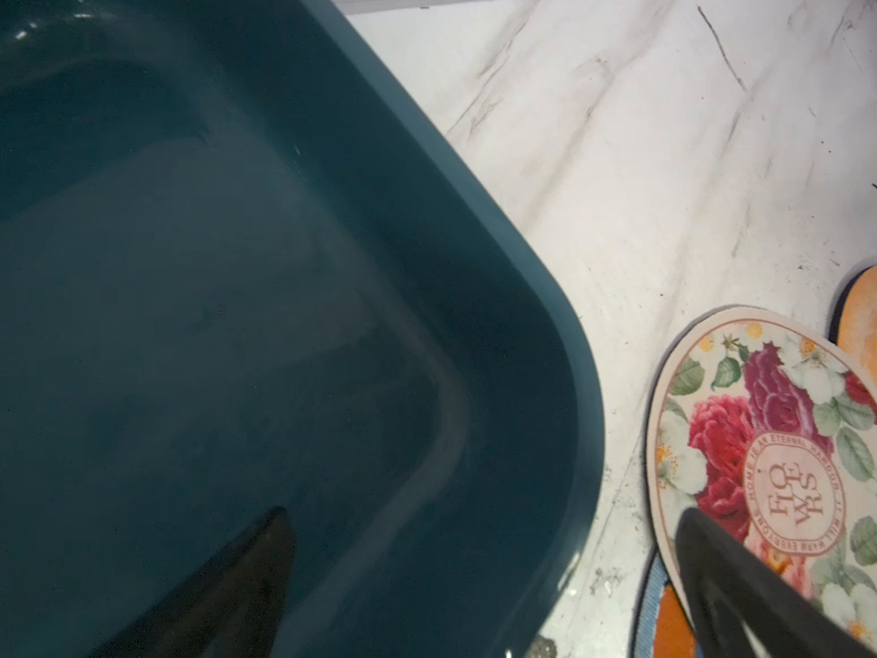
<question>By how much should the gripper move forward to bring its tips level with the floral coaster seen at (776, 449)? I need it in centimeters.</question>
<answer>9 centimeters</answer>
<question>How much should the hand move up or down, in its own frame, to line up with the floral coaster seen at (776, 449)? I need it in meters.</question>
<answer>0.06 meters down</answer>
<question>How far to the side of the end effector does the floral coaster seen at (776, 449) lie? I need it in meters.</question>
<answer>0.15 meters to the right</answer>
